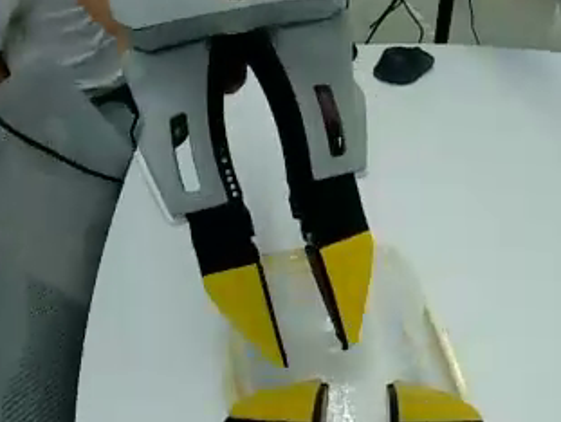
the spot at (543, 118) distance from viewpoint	39.9 cm.
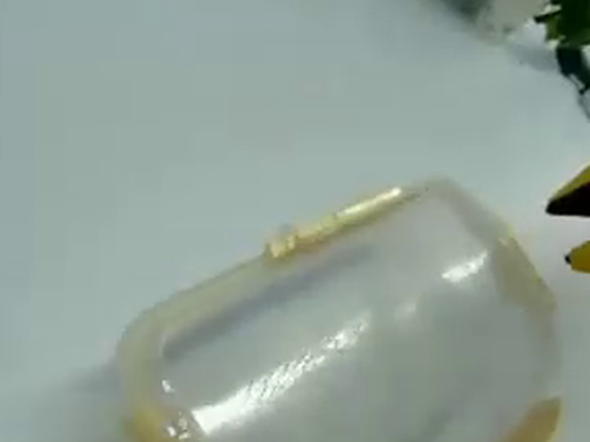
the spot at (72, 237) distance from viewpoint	18.6 cm.
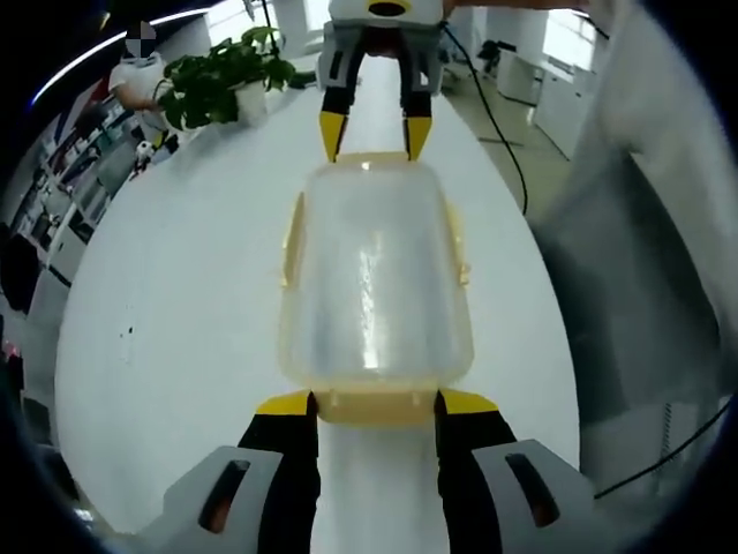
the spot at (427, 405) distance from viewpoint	11.3 cm.
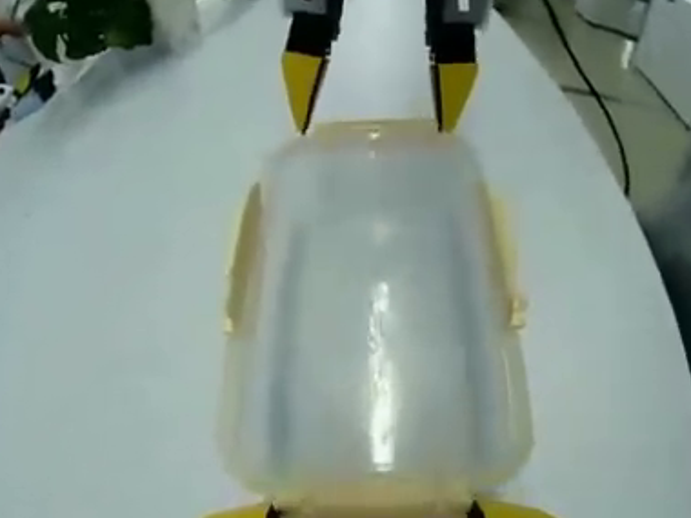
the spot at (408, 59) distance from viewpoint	39.7 cm.
